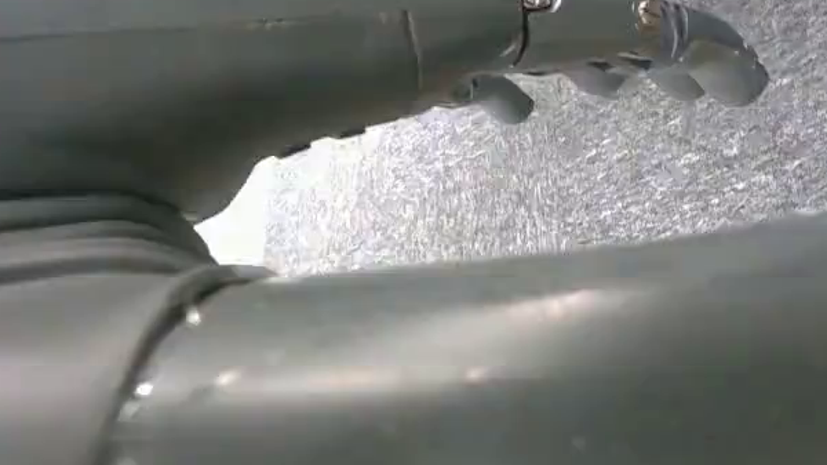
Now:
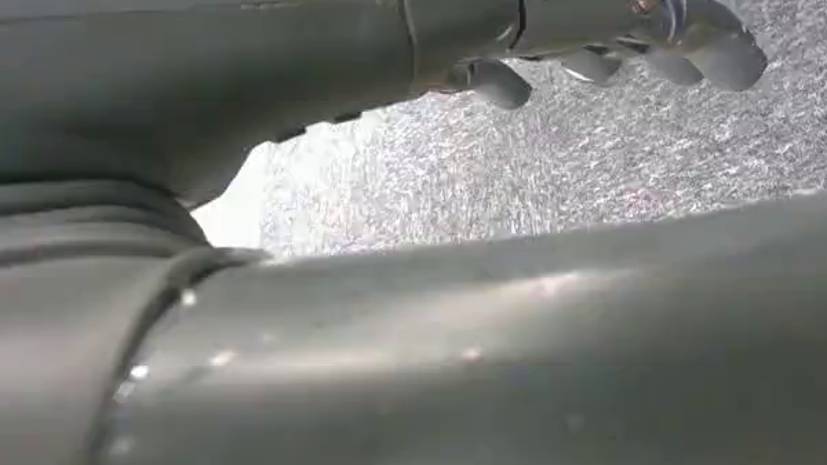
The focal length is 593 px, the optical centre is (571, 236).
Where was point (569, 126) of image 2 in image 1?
[577, 137]
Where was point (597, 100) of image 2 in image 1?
[605, 111]
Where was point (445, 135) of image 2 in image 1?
[452, 143]
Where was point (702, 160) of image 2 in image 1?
[709, 175]
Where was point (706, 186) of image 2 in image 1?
[713, 201]
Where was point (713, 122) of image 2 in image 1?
[721, 136]
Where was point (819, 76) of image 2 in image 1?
out of view
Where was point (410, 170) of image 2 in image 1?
[416, 177]
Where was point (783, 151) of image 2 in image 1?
[792, 167]
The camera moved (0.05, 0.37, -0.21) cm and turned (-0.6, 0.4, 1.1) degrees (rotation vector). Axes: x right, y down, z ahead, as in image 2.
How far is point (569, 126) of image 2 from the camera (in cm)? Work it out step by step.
Same point in image 1: (577, 137)
Lens distortion: small
Corrected for the turn = (577, 137) rotated by (0.6, -0.4, -1.1) degrees = (571, 131)
Disparity in y = 131 - 126 = 5 px, too small to triangulate
Estimated depth ≈ 36.4 cm
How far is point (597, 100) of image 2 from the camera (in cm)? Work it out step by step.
Same point in image 1: (605, 111)
Lens distortion: small
Corrected for the turn = (605, 111) rotated by (0.6, -0.4, -1.1) degrees = (598, 104)
Disparity in y = 104 - 100 = 4 px, too small to triangulate
Estimated depth ≈ 35.4 cm
